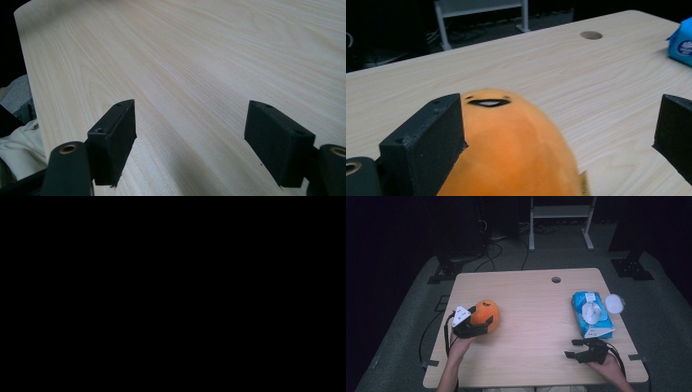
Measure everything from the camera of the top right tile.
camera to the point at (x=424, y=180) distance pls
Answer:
0.069 metres.
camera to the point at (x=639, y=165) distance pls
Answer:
0.237 metres.
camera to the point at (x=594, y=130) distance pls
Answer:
0.280 metres.
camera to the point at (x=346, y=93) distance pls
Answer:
0.361 metres.
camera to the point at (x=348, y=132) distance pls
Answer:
0.296 metres.
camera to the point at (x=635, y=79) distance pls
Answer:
0.362 metres.
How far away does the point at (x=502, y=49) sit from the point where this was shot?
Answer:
0.462 metres.
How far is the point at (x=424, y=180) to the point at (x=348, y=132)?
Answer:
0.286 metres.
